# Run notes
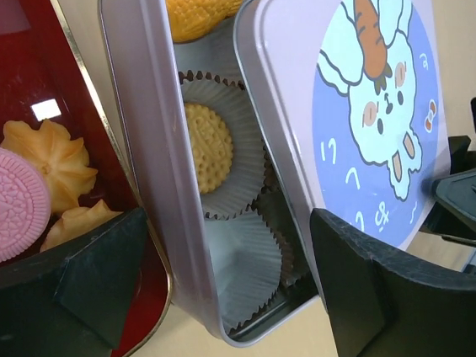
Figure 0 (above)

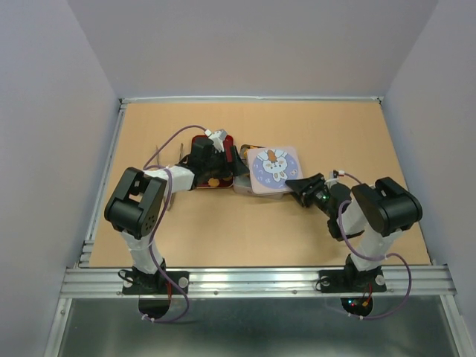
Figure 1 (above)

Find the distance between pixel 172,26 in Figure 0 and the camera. approx. 15.2 centimeters
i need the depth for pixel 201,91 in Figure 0 approx. 16.8 centimeters
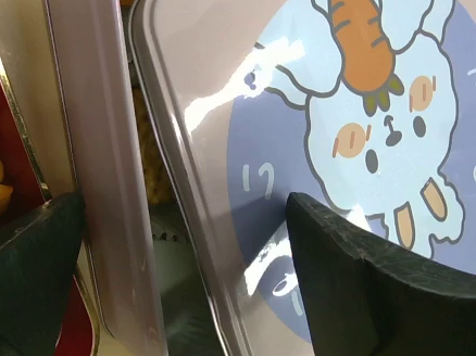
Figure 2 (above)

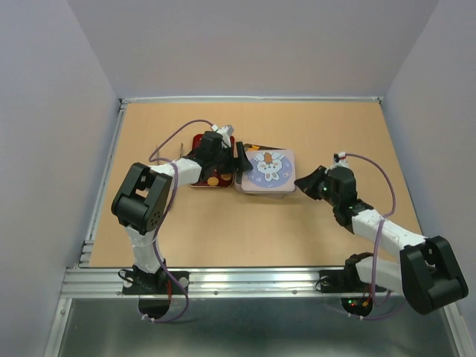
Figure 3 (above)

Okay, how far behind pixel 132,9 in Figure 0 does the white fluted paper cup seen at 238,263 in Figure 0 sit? approx. 7.9 centimeters
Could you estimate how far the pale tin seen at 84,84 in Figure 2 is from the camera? approx. 13.5 centimeters
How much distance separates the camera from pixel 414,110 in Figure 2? approx. 18.7 centimeters
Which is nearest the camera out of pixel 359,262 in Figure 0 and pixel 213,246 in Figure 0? pixel 359,262 in Figure 0
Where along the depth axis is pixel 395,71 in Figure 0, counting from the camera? approx. 19.7 centimeters
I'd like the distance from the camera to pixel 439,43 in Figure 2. approx. 19.3 centimeters
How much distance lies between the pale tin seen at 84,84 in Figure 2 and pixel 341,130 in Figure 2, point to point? approx. 9.5 centimeters
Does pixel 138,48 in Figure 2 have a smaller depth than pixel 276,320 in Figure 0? yes
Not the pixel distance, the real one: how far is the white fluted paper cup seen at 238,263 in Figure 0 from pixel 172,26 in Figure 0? approx. 13.9 centimeters
